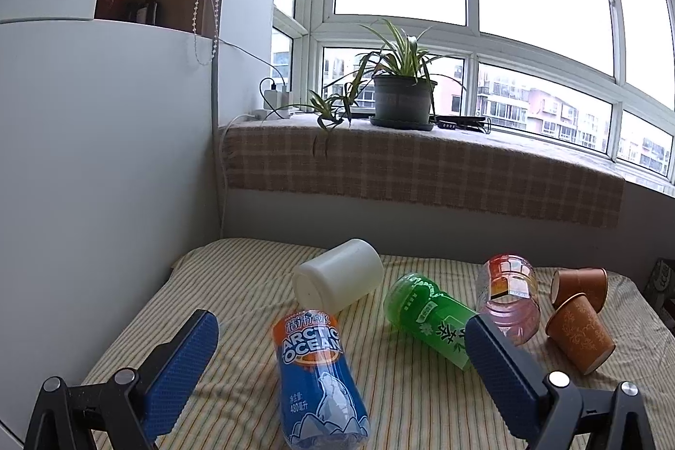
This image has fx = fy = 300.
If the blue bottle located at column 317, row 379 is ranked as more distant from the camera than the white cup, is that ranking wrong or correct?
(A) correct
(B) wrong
B
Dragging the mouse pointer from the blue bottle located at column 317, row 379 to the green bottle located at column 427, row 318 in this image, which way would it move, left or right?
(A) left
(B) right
B
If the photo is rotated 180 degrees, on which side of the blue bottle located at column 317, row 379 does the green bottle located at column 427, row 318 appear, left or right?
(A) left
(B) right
A
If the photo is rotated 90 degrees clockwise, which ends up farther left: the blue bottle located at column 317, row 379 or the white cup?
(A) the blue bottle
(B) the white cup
A
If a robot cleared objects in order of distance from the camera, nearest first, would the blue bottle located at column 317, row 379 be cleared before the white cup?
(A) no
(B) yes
B
